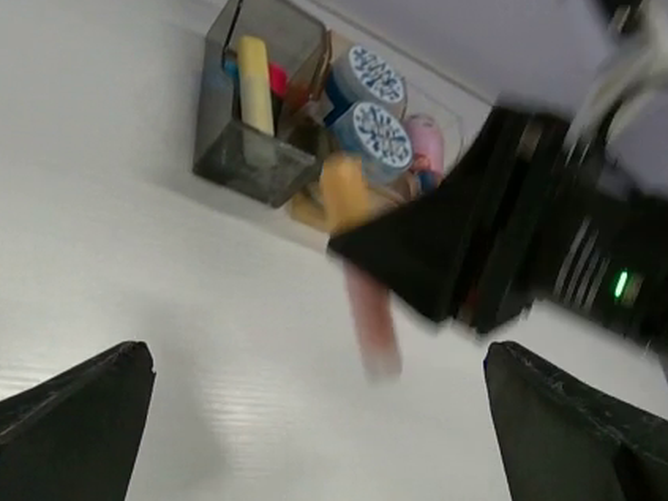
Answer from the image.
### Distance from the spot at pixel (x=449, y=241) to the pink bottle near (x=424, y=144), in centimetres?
32.0

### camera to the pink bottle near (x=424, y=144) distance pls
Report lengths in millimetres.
572

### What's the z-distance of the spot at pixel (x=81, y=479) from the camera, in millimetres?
110

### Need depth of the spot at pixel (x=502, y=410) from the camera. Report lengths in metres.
0.135

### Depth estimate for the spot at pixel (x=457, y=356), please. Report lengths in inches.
20.4

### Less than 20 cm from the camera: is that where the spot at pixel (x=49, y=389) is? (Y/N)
Y

